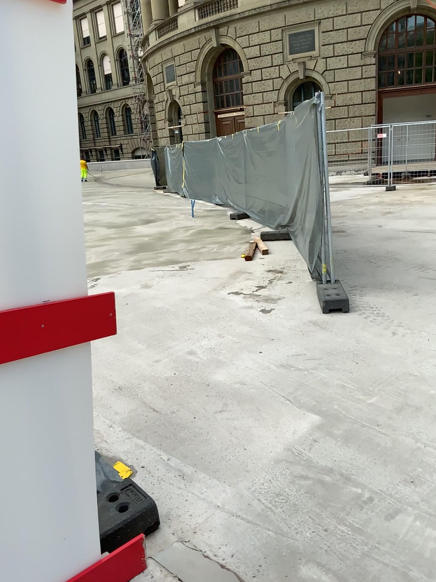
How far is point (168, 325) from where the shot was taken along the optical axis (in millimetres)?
4533

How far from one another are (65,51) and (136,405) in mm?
2310

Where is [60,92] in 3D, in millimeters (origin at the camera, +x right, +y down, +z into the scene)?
(-450, -568, 1392)

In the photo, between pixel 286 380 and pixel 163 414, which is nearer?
pixel 163 414

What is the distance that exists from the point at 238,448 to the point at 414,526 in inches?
37.1

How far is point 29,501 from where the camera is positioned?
1.51 meters

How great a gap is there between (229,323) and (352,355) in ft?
4.08

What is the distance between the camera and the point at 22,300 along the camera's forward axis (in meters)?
1.39

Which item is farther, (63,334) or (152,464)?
(152,464)

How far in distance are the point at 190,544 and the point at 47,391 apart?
3.27ft

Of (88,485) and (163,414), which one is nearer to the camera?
(88,485)

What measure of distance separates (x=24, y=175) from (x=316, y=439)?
2.06 metres

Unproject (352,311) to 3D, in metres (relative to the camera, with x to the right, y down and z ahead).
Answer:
(1.26, 0.20, 4.55)

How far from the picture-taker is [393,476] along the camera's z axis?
2.34 m

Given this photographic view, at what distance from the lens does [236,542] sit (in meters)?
2.02

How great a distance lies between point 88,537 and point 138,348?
95.4 inches

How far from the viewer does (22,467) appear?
148cm

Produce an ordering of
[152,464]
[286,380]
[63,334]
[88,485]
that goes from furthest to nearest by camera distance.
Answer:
[286,380] → [152,464] → [88,485] → [63,334]

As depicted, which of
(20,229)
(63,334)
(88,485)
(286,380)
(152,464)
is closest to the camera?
(20,229)

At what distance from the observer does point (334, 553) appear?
1.93 meters

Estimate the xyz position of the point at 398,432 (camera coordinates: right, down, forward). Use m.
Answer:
(0.99, 0.78, 2.68)

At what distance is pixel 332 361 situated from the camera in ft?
11.8

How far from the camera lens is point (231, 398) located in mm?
3191
